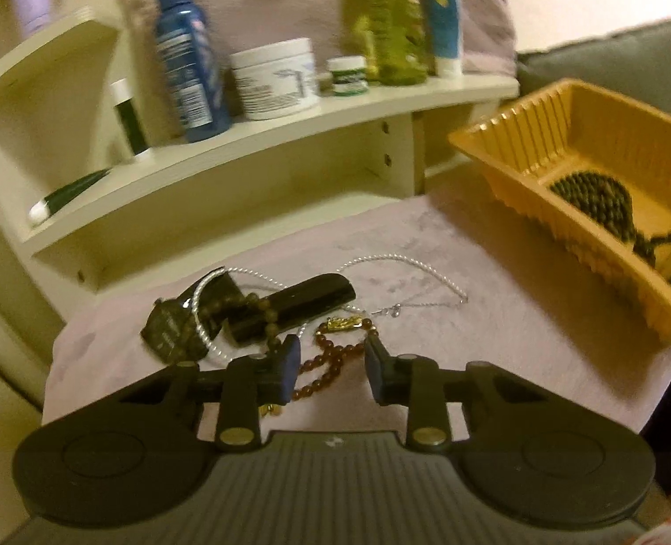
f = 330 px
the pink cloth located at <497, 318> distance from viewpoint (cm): 17.4
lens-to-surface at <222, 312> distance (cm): 17.8
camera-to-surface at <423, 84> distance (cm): 25.6
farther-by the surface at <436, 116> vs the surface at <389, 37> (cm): 8.3
